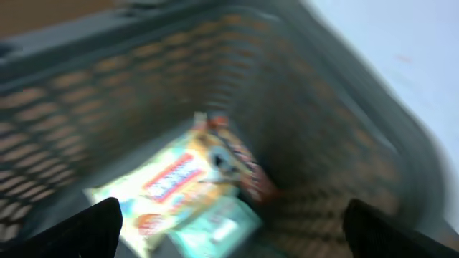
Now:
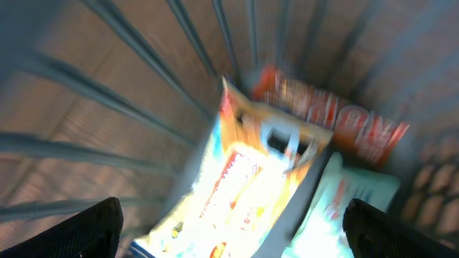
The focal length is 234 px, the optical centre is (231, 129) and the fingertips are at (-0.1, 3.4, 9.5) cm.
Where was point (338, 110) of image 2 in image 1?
[251, 163]
